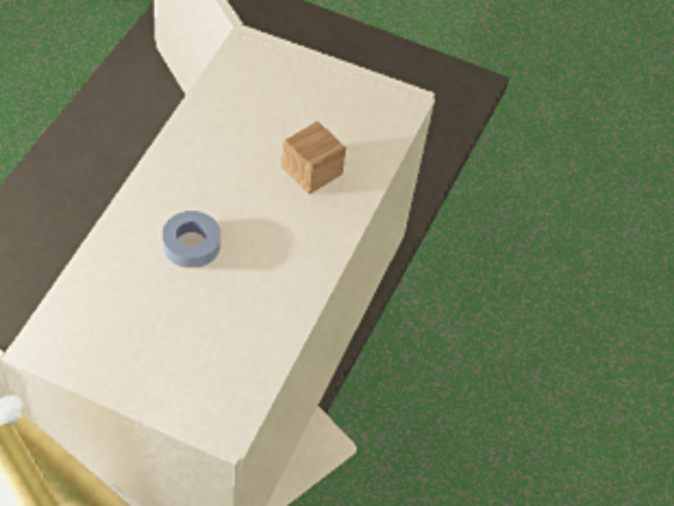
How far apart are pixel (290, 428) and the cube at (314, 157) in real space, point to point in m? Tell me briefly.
Roughly 0.30 m.
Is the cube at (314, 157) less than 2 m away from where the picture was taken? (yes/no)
yes
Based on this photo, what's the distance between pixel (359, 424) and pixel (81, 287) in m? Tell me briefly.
It comes to 1.11 m.
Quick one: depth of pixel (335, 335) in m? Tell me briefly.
It's 1.39 m away.
